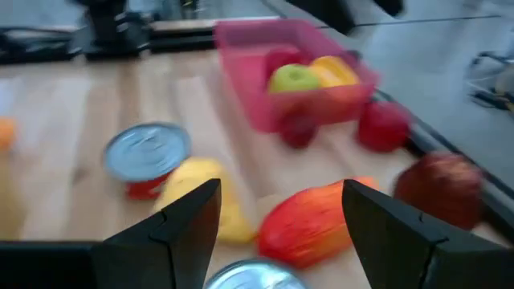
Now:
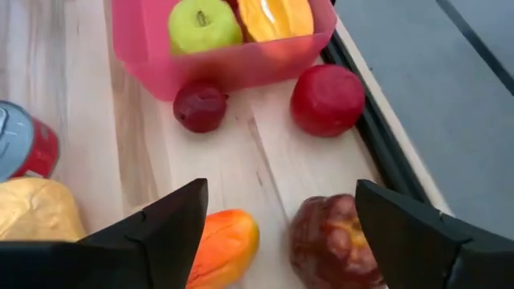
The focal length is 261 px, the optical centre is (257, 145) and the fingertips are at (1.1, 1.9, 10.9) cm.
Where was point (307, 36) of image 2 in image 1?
[357, 84]
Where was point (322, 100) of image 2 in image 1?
[379, 123]
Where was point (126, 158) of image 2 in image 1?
[243, 167]
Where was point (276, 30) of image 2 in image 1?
[338, 83]
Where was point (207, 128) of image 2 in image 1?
[303, 145]
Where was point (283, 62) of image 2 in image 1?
[346, 102]
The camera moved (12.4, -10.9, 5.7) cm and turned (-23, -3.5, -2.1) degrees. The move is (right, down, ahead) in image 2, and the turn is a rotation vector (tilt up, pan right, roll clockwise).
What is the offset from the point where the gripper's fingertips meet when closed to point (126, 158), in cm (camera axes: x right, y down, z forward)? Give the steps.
Match in image 1: (243, 167)
Lens distortion: small
Without the rotation = (243, 167) rotated by (23, 3.5, 2.1) degrees = (260, 59)
Shift in x = 260 − 126 = 134 px
Pixels from centre = 260 − 257 = 3 px
Depth = (focal length × move right − pixels from centre × move ahead) / shift = (261 × 12.4 − 3 × 5.7) / 134 = (3236.4 − 17.1) / 134 = 3219.3 / 134 = 24.0 cm
Right of the camera = (x − centre x) × depth / focal length = (126 − 257) × 24.0 / 261 = -12.0 cm
Down from the camera = (y − centre y) × depth / focal length = (158 − 145) × 24.0 / 261 = 1.2 cm
From the fingertips = (right, down, depth) − fingertips = (-12.0, 1.2, 24.0) − (1.1, 1.9, 10.9) = (-13.1, -0.7, 13.1) cm
If I closed now, would that point be between the fingertips? no
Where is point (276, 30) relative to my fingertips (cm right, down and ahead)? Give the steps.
Match in image 1: (338, 83)
Lens distortion: small
Without the rotation = (338, 83) rotated by (23, 3.5, 2.1) degrees = (380, -46)
Shift in x = 380 − 276 = 104 px
Pixels from centre = 380 − 257 = 123 px
Depth = (focal length × move right − pixels from centre × move ahead) / shift = (261 × 12.4 − 123 × 5.7) / 104 = (3236.4 − 701.1) / 104 = 2535.3 / 104 = 24.4 cm
Right of the camera = (x − centre x) × depth / focal length = (276 − 257) × 24.4 / 261 = 1.8 cm
Down from the camera = (y − centre y) × depth / focal length = (30 − 145) × 24.4 / 261 = -10.8 cm
From the fingertips = (right, down, depth) − fingertips = (1.8, -10.8, 24.4) − (1.1, 1.9, 10.9) = (0.7, -12.7, 13.5) cm
If I closed now, would that point be between the fingertips? no
